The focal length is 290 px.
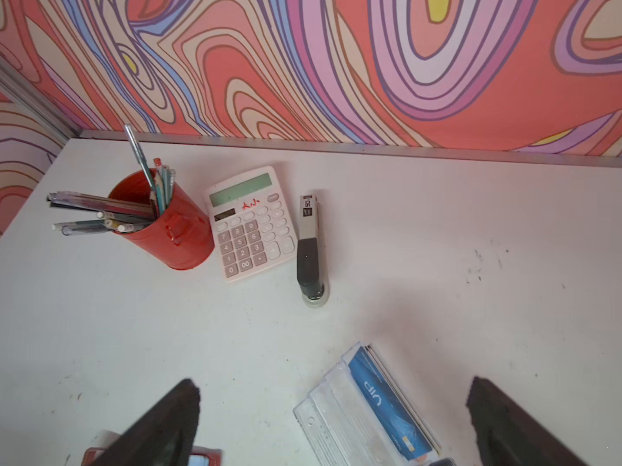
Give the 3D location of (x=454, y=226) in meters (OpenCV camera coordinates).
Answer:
(0.205, -0.009, 0.404)

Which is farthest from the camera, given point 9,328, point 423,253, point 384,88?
point 9,328

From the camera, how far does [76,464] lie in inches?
14.61

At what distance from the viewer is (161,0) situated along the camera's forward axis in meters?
0.407

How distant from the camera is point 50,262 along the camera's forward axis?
519mm

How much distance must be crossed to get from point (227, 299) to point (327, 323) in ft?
0.479

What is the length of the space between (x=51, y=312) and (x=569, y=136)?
82.0cm

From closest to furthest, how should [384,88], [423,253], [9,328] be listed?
[423,253], [384,88], [9,328]

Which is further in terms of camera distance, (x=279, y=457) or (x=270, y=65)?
(x=270, y=65)

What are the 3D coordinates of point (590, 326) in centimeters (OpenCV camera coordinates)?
(32.4, 10.1, 31.9)

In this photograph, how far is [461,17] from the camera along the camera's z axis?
0.329 meters

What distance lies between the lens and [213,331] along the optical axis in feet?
1.341

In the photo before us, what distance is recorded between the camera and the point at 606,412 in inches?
11.20

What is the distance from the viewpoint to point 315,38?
394 mm

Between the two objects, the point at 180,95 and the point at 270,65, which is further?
the point at 180,95

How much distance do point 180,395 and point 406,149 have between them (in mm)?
481

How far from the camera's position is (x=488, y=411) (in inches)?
3.20

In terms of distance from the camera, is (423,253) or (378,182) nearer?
(423,253)

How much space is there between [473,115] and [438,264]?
0.223 metres

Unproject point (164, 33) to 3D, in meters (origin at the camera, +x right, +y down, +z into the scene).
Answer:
(-0.214, -0.277, 0.445)

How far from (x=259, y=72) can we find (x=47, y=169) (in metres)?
0.536

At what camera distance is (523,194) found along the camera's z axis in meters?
0.404

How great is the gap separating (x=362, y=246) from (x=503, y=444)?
344 mm
